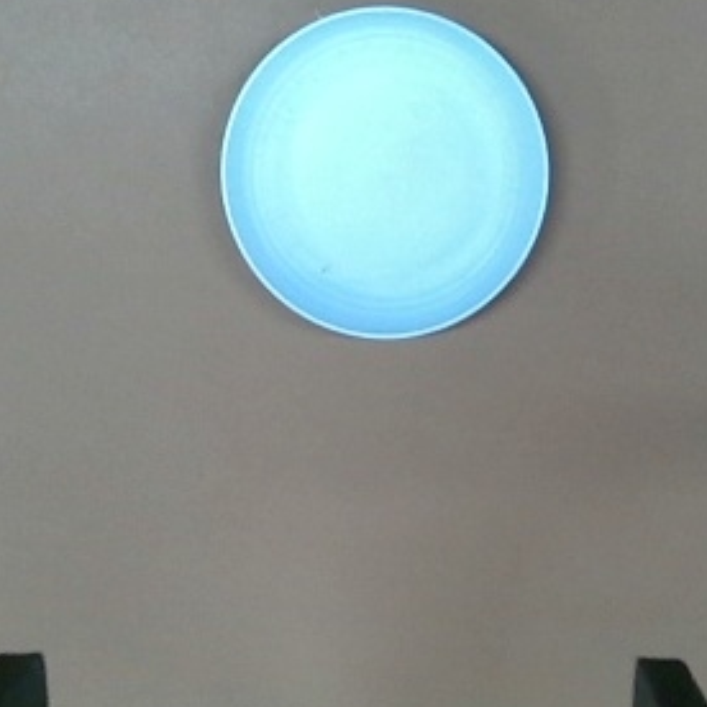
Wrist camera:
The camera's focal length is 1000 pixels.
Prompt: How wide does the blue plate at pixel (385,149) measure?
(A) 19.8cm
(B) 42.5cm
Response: (A) 19.8cm

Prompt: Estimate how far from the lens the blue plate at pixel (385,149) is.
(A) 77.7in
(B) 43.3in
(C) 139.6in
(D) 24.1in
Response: (D) 24.1in

